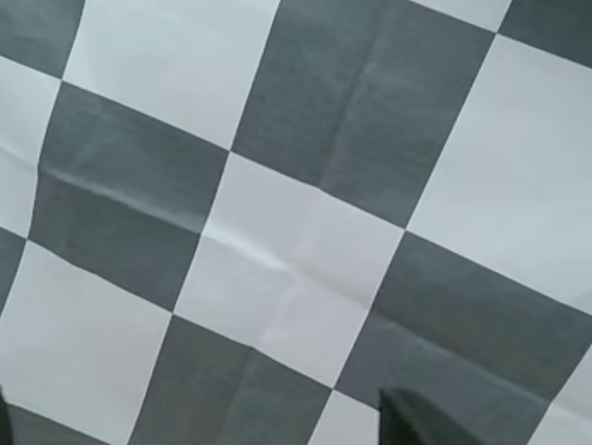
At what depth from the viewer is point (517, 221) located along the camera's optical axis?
48.7cm

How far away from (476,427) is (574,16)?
316 millimetres

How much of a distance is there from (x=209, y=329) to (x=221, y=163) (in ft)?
0.487

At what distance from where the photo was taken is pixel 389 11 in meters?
0.478

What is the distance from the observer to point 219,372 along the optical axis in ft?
1.931

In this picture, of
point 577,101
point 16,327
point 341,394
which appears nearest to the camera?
point 577,101

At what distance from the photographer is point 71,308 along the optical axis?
60.3cm

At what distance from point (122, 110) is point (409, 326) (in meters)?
0.294

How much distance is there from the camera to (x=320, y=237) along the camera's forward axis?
537 millimetres

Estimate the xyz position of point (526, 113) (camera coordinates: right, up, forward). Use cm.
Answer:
(16.0, 7.6, 46.9)

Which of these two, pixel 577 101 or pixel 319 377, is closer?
pixel 577 101

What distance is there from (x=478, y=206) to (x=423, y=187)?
0.138 ft

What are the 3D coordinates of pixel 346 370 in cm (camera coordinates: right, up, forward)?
(4.2, -12.5, 55.8)

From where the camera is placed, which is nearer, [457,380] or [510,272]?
[510,272]

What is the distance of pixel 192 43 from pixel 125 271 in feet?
0.679

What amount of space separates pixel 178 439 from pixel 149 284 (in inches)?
6.00

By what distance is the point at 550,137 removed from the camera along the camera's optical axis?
469 mm

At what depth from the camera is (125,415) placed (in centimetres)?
61.8

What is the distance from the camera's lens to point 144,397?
610 mm

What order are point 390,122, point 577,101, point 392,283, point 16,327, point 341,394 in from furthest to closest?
point 16,327 > point 341,394 > point 392,283 > point 390,122 > point 577,101

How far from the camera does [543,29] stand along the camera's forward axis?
1.490 feet

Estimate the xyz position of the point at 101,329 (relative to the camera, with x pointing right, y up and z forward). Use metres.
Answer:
(-0.179, -0.099, 0.602)

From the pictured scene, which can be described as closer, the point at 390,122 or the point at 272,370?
the point at 390,122
